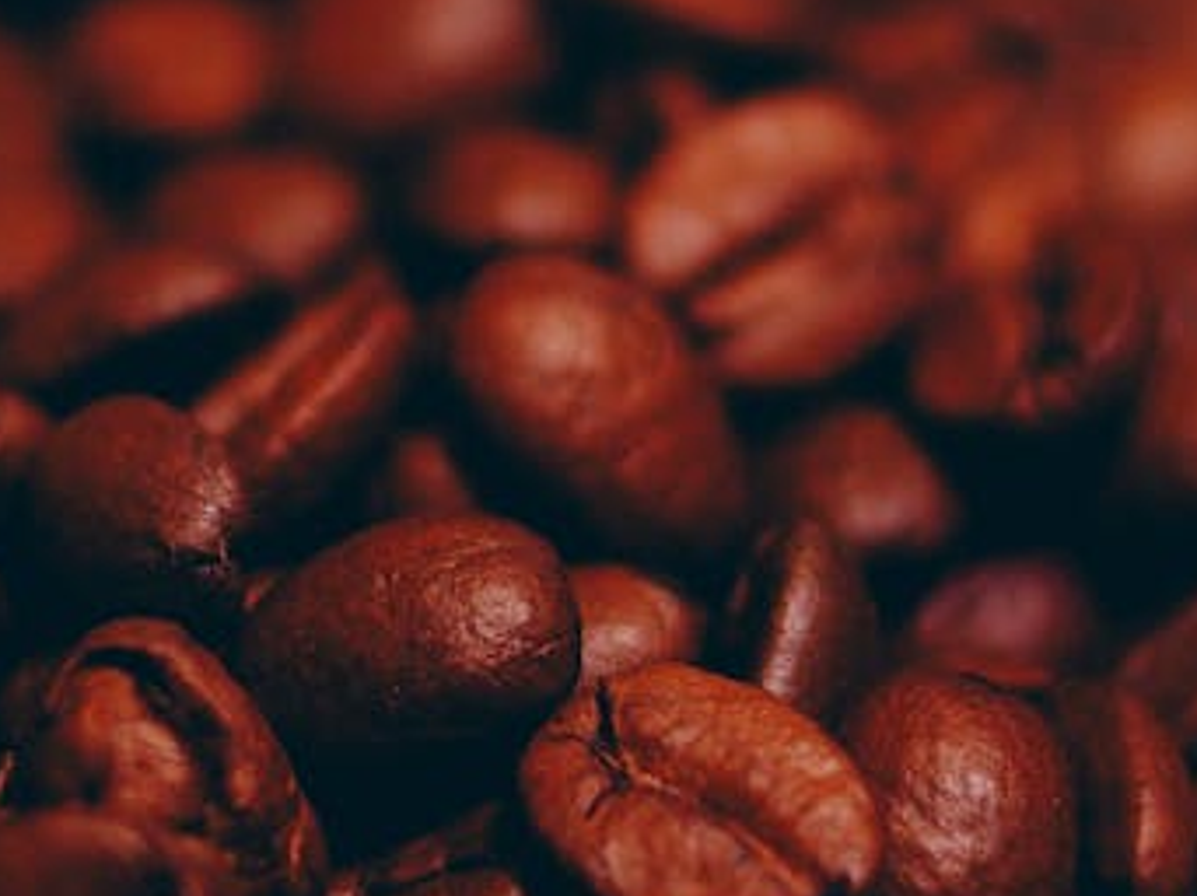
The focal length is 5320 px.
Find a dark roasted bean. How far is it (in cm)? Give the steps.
Position in the image: (705, 813)
Edge pixels: (537, 736), (866, 894)
Size in pixels = √((866 − 537)² + (894 − 736)²) = 365 px
Actual size ≈ 1.0 cm
Depth = focal length × actual size / size in pixels = 5320 × 1.0 / 365 = 14.6 cm
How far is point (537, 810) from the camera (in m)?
0.153
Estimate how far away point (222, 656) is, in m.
0.159
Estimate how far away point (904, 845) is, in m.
0.152
